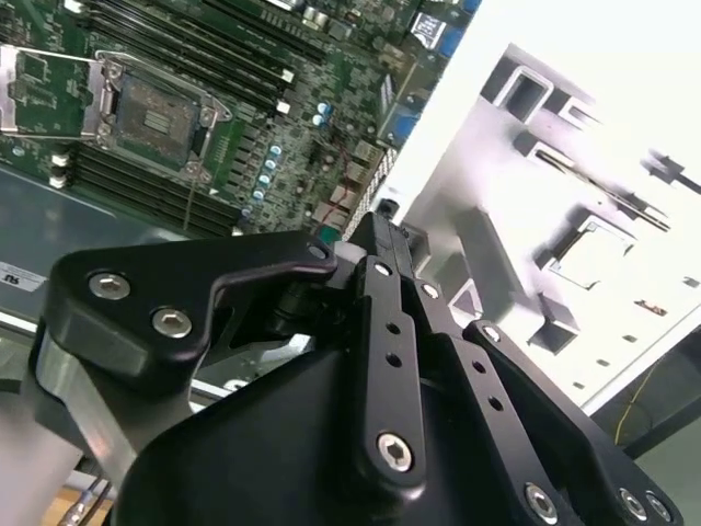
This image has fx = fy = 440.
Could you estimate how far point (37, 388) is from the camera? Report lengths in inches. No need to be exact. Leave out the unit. 3
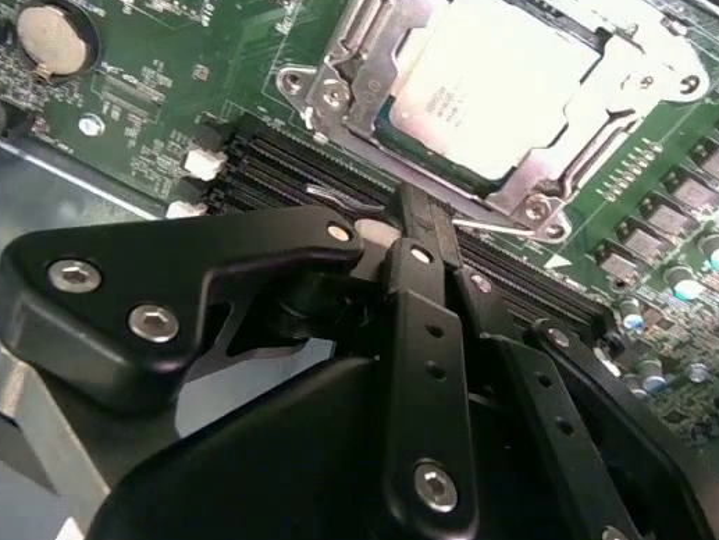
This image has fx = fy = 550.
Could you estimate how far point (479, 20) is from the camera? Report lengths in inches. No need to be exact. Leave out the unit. 5
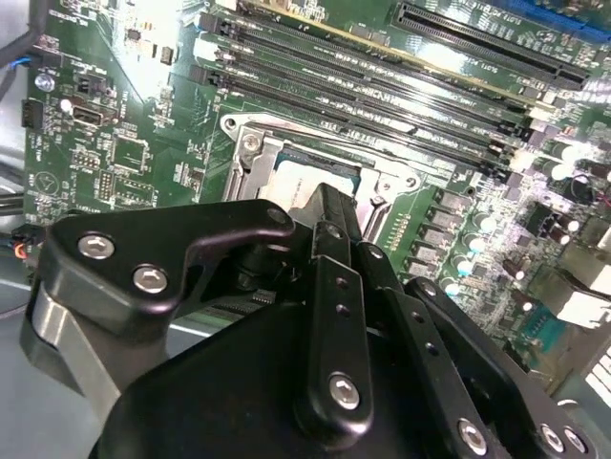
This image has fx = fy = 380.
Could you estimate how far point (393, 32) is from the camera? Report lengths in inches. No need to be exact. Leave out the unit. 7
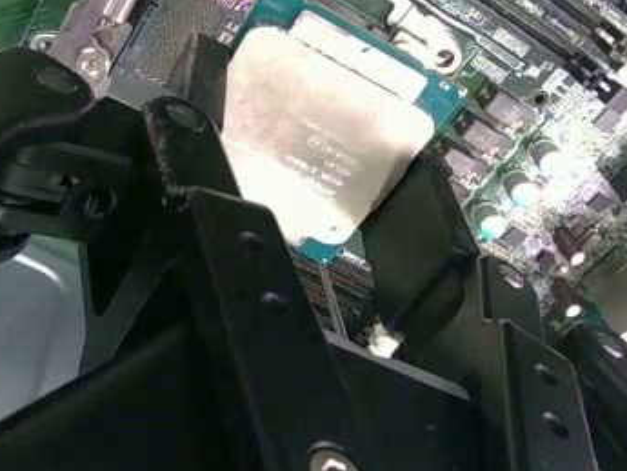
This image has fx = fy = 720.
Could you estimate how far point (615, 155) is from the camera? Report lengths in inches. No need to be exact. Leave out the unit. 9
